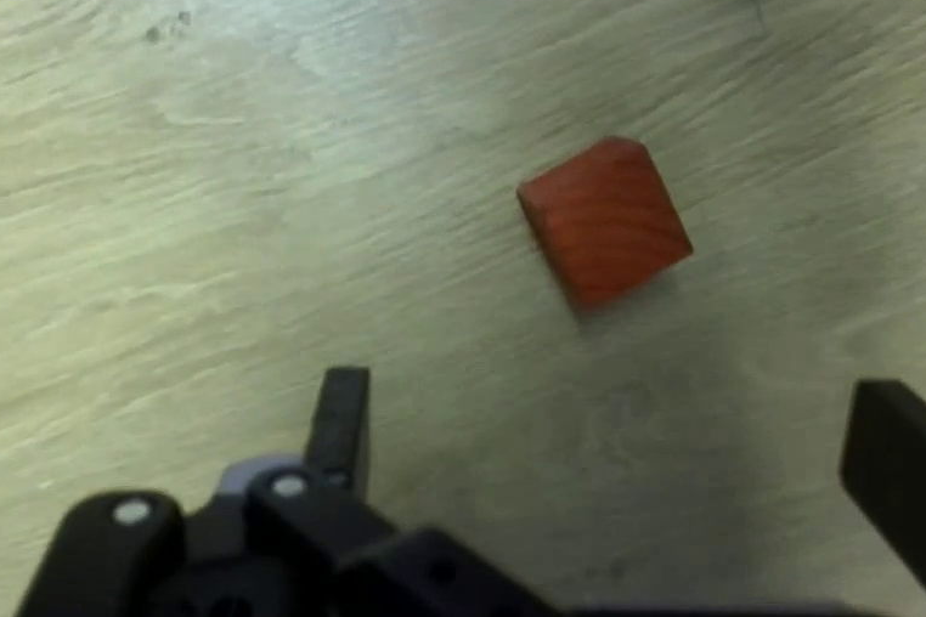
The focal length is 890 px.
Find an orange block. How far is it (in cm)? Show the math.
Location: (597, 204)
Opposite edges: (571, 158), (641, 283)
Apparent size = √((641 - 571)² + (283 - 158)²) = 143 px
Physical size ≈ 4.6 cm
Distance from the camera = focal length × physical size / apparent size = 890 × 4.6 / 143 = 28.6 cm
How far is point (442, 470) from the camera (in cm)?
33.2
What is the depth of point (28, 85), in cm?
28.6
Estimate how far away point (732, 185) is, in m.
0.31
